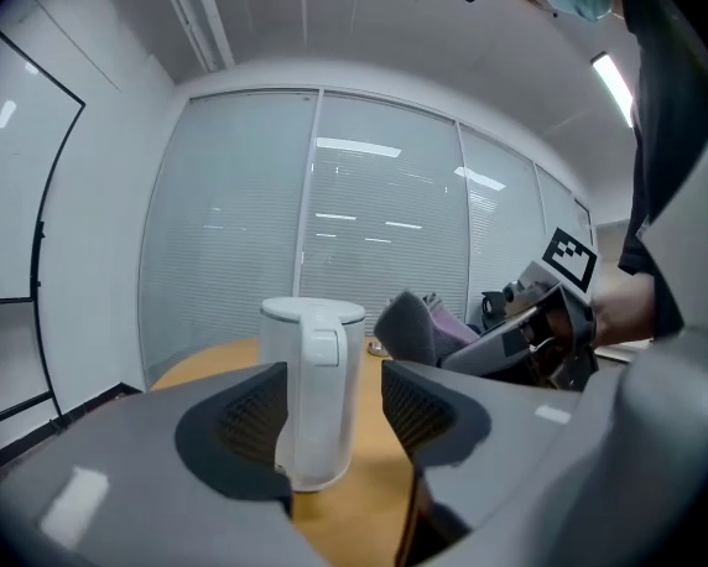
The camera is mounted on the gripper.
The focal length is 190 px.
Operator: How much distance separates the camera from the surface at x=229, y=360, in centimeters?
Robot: 53.2 cm
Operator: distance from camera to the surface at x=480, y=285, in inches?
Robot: 46.8 in
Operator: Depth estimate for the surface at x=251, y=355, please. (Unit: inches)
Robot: 23.6 in
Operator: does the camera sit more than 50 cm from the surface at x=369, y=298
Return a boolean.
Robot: true
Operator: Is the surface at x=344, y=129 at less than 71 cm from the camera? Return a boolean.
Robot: false
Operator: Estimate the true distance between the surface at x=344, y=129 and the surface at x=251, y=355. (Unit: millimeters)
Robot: 1357 mm
